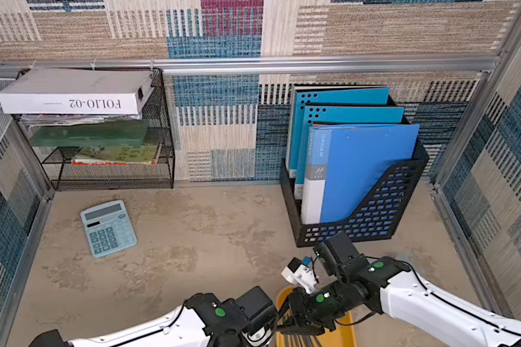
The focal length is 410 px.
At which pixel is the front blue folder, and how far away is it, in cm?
(344, 164), 94.0 cm
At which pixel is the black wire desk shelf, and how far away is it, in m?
(79, 124), 0.820 m
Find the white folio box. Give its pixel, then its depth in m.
(128, 90), 0.787 m
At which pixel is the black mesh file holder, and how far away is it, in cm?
(374, 213), 100.8 cm
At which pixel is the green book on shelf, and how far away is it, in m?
(123, 133), 1.032 m
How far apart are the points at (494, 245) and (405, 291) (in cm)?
61.2
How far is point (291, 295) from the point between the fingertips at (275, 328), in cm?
8.7
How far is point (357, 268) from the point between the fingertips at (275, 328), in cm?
21.5
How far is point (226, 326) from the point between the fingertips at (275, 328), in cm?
26.1
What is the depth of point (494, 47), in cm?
95.3
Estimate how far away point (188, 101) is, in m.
1.061
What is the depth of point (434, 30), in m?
0.922
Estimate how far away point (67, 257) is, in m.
1.075
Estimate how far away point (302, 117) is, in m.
0.983
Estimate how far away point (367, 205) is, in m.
0.987
